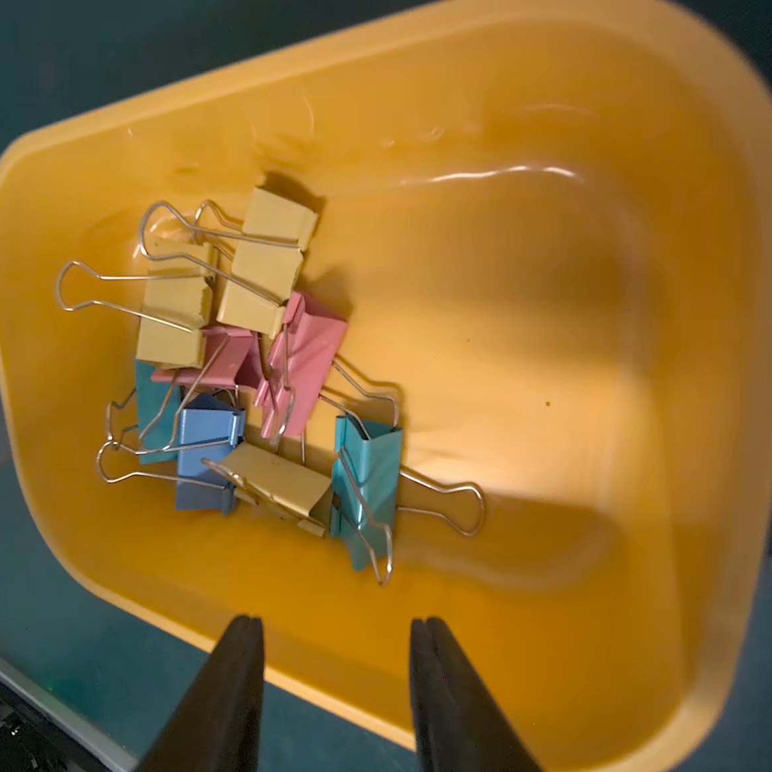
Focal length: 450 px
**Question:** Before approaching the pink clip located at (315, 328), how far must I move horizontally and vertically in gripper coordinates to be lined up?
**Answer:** It's 0.5 centimetres left and 3.2 centimetres up in the gripper's frame.

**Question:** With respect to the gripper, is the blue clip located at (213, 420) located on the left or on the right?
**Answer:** Going by the photo, left.

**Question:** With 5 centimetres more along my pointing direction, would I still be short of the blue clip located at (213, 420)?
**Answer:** yep

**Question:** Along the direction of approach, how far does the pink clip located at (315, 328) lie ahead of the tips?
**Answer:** Close to 9.8 centimetres.

